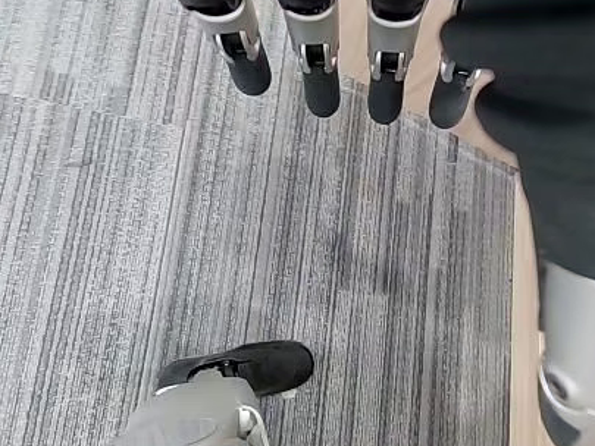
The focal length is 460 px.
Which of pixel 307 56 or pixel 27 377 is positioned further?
pixel 27 377

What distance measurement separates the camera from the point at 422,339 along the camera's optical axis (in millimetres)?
636

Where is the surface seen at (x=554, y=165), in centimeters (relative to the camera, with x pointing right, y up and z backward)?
(3.2, 0.7, -5.4)

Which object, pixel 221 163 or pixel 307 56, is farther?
pixel 221 163

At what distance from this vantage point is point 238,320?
0.596 m

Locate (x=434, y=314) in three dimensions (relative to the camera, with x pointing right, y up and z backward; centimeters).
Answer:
(19.8, -13.3, -64.5)

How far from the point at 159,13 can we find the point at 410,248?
1.524 ft

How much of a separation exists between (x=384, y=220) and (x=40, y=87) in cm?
46.3

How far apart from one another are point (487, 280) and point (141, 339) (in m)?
0.483

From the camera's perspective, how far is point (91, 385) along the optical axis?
0.559 metres

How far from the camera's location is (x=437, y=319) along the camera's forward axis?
64.5cm

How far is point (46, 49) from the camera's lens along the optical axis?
606 mm

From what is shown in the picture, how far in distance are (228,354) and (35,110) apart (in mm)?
372

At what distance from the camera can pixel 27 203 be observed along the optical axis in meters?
0.579

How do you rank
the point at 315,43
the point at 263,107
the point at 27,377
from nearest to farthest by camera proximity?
the point at 315,43 < the point at 27,377 < the point at 263,107

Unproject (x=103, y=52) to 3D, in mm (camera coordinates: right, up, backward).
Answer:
(-241, 216, -617)

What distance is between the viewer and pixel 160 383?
1.860 feet

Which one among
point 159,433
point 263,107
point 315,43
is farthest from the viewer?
point 263,107

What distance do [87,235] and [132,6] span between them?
0.302 m

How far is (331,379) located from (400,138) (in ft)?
1.173

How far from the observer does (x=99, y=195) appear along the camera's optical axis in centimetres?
59.1

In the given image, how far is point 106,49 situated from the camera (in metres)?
0.618

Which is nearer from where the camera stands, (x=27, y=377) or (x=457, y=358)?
(x=27, y=377)
